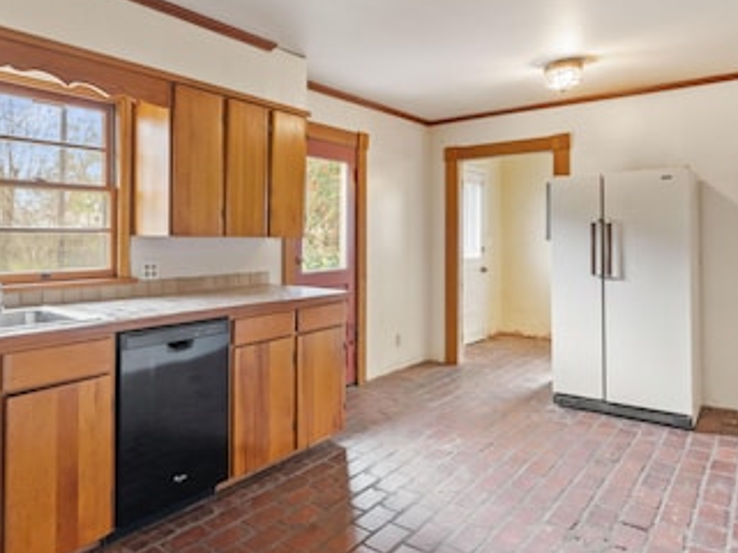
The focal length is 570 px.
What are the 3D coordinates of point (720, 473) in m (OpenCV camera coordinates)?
(1.87, 1.07, 3.73)

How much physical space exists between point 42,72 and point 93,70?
10.0 inches

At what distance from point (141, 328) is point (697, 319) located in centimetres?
407

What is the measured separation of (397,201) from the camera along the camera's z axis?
5.59 metres

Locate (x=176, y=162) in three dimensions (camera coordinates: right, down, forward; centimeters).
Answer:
(-106, -62, 292)

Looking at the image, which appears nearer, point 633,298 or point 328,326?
point 328,326

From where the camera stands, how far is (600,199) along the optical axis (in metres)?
4.59

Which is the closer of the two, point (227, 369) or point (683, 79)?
point (227, 369)

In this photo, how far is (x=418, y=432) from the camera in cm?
405

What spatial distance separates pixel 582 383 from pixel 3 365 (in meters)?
4.07

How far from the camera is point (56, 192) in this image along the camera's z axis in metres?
2.68

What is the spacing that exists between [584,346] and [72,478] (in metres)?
3.77

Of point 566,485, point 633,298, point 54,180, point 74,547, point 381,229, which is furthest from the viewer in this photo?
point 381,229

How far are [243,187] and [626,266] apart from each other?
9.26ft

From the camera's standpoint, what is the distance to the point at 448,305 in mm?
6009

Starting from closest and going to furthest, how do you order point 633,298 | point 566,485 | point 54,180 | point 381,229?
point 54,180, point 566,485, point 633,298, point 381,229

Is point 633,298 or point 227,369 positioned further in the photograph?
point 633,298

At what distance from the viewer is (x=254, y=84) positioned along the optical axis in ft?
11.3

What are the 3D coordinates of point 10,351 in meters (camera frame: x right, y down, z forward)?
(-1.31, 0.28, 1.88)

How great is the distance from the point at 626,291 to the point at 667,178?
82 centimetres

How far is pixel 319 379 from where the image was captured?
11.6 feet

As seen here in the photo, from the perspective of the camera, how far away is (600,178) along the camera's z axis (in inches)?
180

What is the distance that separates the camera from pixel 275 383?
10.5 feet
